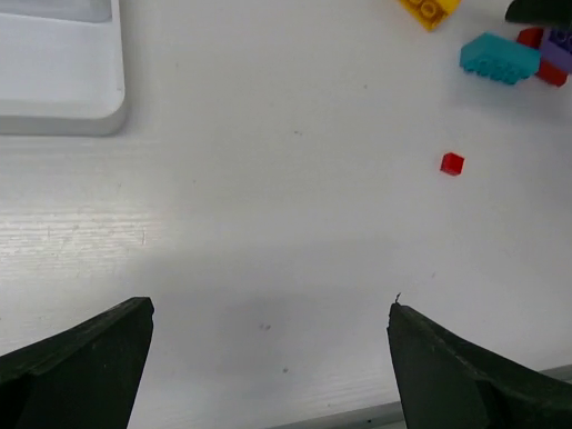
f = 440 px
- Of the two sideways gaps around the small teal brick near (x=503, y=60), is the gap to the left border the larger one?
(A) yes (B) no
- A
- If the arm jogs its gripper a bit to the right in the camera image, does that move it away from or toward the small teal brick near (x=503, y=60)?
(A) toward (B) away from
- A
- Would turning the camera left swing it toward or away from the yellow brick near (x=430, y=7)?
(A) away from (B) toward
- A
